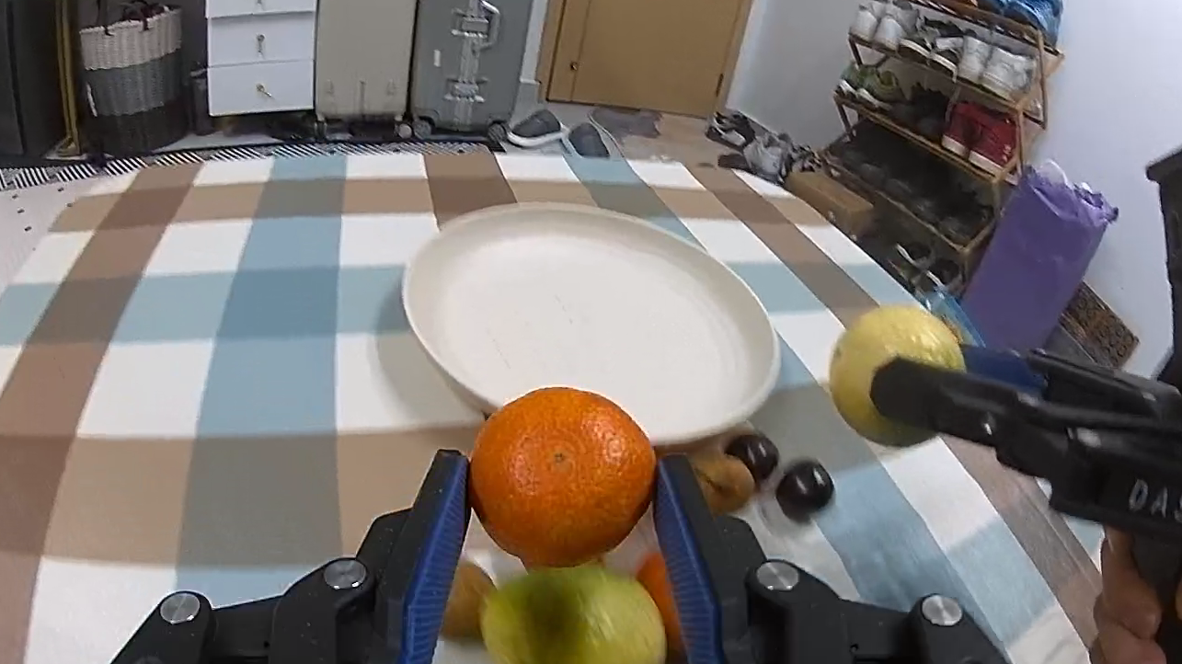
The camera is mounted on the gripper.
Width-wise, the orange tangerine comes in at 4.0 cm.
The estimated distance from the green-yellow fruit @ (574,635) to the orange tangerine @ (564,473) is 6.7 cm.
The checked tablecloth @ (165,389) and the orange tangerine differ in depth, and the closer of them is the orange tangerine.
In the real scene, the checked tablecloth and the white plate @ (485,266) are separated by 21.3 cm, point to point.
